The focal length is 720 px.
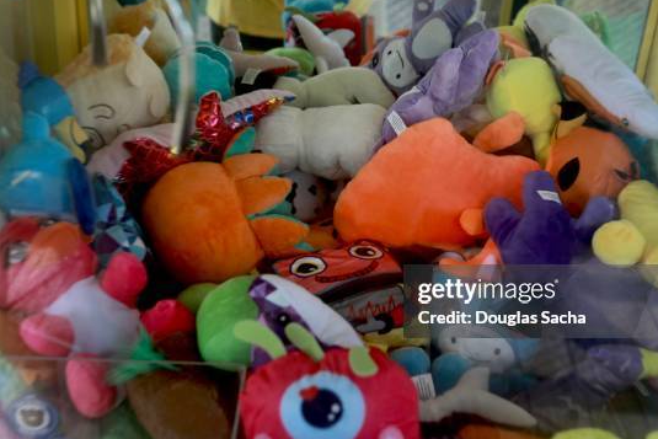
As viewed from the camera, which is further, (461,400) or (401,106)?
(401,106)

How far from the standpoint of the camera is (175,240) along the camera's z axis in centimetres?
90

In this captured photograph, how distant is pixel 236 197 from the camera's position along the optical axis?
0.92 meters

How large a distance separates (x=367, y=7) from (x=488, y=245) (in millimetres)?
1237

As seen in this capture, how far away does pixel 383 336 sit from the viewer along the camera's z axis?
820 millimetres

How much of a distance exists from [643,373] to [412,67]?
1.99 ft

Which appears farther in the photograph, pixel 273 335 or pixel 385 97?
pixel 385 97

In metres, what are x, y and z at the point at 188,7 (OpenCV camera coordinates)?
(-0.35, -0.52, 1.79)

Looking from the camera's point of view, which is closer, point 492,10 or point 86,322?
point 86,322

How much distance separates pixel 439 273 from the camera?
859 mm

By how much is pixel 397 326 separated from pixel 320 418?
24cm

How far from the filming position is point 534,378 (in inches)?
30.0

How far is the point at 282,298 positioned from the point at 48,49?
0.48 m

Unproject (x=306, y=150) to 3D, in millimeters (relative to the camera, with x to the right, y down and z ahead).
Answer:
(-32, -99, 1037)

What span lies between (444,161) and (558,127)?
19 cm

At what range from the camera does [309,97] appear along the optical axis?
117 cm

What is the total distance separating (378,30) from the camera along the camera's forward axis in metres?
2.01

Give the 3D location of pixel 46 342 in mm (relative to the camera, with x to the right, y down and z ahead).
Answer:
(-275, 120, 706)

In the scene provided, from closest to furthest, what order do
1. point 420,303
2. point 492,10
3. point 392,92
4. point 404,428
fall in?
point 404,428, point 420,303, point 392,92, point 492,10

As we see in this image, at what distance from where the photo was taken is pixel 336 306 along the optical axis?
2.67 ft

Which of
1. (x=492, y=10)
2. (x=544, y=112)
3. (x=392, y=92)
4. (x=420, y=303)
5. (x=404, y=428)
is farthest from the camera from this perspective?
(x=492, y=10)

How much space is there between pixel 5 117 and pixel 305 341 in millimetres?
420

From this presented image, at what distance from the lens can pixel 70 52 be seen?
0.97m
